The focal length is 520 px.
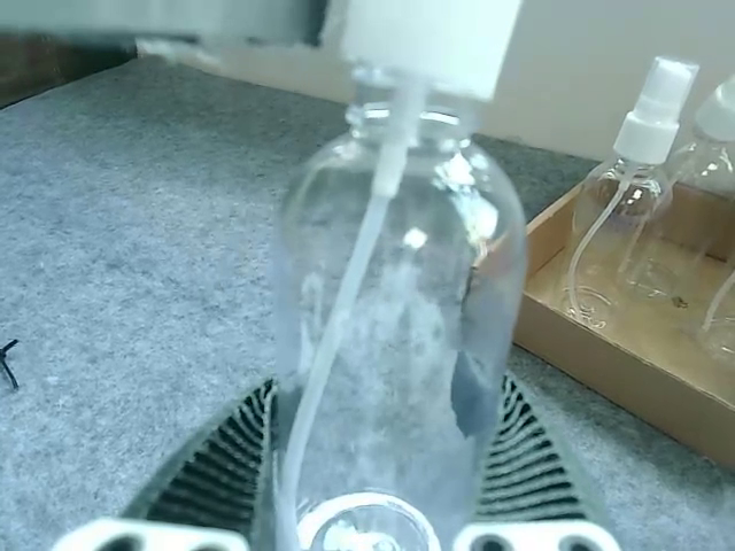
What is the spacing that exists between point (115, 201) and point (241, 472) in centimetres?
36.7

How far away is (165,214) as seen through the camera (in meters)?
0.41

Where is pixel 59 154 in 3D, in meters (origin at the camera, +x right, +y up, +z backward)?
(-0.306, 0.116, -0.496)

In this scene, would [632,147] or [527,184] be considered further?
[527,184]

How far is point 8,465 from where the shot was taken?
0.25 m

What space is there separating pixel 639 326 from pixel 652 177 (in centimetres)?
9.8

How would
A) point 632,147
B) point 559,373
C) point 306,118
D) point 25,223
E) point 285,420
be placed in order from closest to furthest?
1. point 285,420
2. point 632,147
3. point 559,373
4. point 25,223
5. point 306,118

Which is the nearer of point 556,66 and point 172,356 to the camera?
point 172,356

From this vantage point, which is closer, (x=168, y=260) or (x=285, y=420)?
(x=285, y=420)

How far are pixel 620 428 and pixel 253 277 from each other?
0.23m

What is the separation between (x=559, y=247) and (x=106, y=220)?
0.34 m

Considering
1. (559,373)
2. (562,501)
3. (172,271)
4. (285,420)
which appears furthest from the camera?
(172,271)

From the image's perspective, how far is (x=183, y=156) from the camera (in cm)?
48.3

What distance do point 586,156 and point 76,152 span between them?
18.58 inches

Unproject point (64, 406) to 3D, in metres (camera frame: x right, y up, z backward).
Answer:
(-0.165, -0.069, -0.272)

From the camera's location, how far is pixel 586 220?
0.27 meters

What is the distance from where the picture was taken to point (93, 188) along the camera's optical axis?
443mm

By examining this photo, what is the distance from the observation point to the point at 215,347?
300 mm

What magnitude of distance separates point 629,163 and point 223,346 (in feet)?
0.77

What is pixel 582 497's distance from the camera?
111 mm

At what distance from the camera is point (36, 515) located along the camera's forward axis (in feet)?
0.75

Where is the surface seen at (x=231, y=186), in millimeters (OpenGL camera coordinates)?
(-126, 75, -438)

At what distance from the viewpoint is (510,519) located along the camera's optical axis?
116 millimetres
